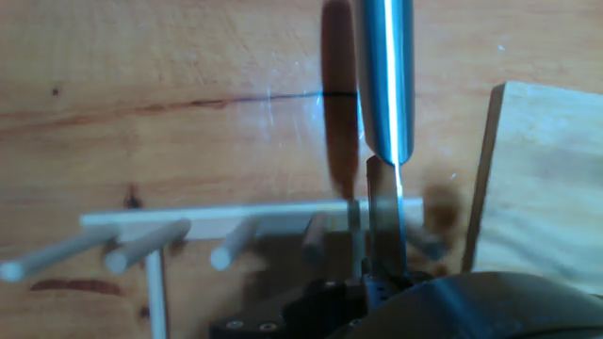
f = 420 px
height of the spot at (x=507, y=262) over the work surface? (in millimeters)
18
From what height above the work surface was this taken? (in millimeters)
287
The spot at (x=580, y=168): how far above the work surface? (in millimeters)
18
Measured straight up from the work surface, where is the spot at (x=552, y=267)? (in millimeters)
18
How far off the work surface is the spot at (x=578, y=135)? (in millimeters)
17
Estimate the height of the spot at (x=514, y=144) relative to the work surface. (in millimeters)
18
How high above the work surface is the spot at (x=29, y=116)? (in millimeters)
0
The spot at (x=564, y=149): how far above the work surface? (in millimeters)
17
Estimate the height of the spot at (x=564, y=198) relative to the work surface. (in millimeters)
18
